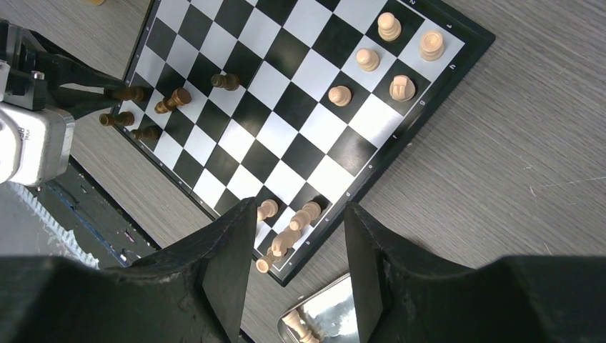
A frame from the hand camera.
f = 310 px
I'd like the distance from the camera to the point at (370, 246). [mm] 89 millimeters.
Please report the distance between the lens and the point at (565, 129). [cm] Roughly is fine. 22 centimeters.
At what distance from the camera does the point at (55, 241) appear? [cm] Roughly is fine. 48 centimeters.
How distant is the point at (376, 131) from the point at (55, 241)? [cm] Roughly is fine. 52 centimeters.
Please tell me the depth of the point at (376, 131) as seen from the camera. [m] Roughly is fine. 0.25 meters.
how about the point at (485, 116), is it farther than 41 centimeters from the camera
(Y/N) N.
